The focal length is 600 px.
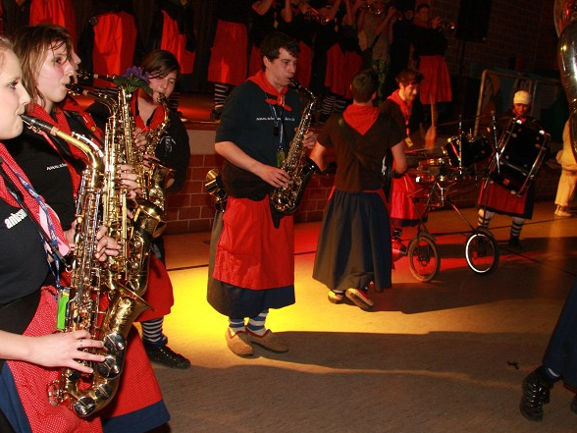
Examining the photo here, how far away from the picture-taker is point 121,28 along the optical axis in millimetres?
6594

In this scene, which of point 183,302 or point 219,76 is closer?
point 183,302

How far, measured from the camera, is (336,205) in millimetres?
4789

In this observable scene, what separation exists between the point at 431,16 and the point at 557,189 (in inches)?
144

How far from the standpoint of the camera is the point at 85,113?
117 inches

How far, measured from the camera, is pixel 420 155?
597 cm

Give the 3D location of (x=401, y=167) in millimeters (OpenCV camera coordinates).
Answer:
(910, -394, 4714)

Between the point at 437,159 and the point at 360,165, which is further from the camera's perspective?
the point at 437,159

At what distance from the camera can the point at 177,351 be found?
13.0 feet

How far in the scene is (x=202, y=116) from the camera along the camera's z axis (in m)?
7.79

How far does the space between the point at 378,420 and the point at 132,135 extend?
2.02 metres

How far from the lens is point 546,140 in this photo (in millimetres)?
5769

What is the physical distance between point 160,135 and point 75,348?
1.93m

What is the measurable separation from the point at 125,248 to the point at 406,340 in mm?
2770

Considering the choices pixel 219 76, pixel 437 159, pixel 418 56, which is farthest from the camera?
pixel 418 56

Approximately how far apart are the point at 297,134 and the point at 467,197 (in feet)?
19.4

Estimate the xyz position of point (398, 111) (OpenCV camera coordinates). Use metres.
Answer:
(0.97, -0.92, 5.14)

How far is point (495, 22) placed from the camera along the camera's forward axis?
11131mm

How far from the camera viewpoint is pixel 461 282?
579 centimetres

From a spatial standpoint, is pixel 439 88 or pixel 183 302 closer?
pixel 183 302

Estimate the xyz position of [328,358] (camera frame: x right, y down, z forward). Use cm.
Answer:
(27, 95, 402)

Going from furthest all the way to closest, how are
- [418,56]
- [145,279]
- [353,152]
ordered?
[418,56] > [353,152] > [145,279]

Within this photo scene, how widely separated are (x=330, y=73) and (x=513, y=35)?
495 cm
